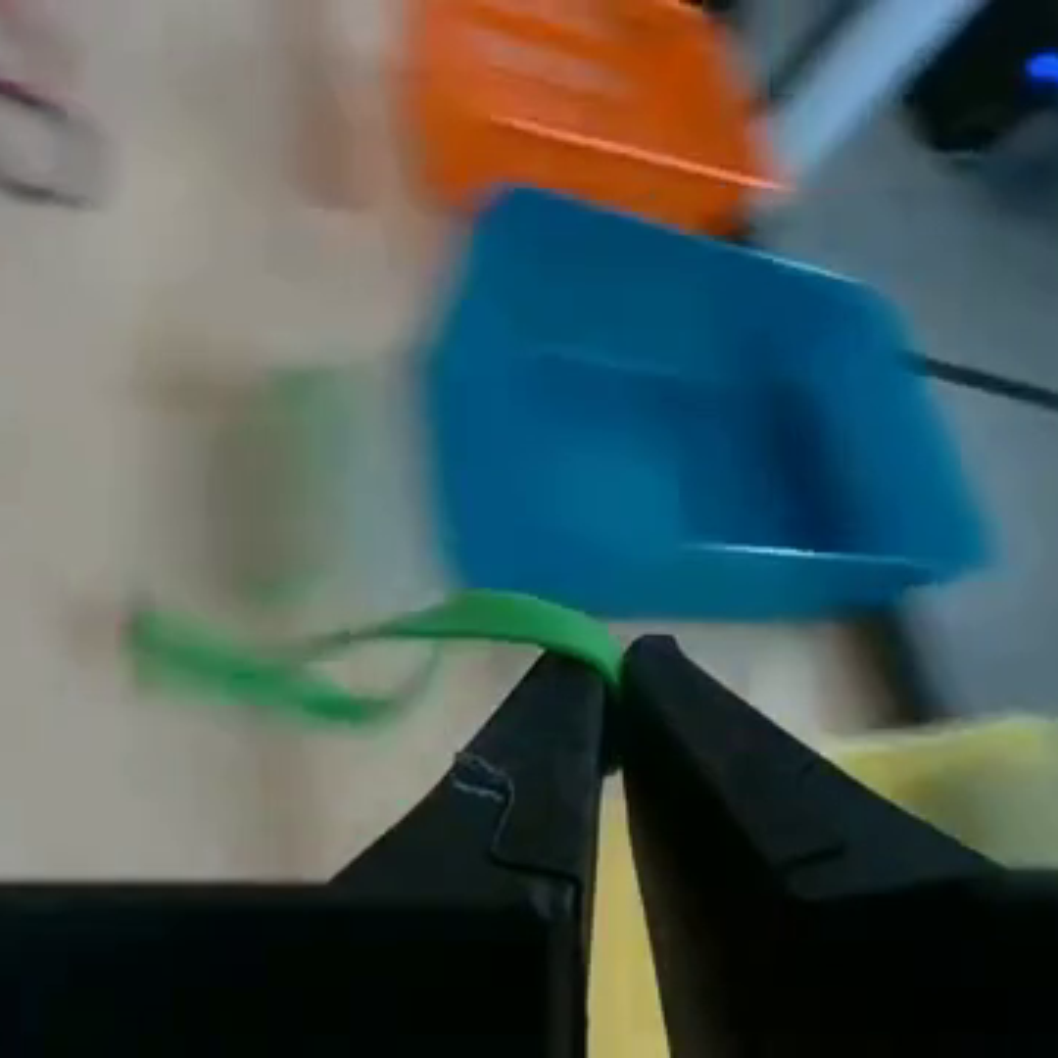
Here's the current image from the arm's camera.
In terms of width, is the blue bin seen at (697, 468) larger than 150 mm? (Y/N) Y
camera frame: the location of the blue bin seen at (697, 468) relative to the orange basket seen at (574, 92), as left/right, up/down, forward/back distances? right by 45 mm, down by 183 mm, back by 76 mm
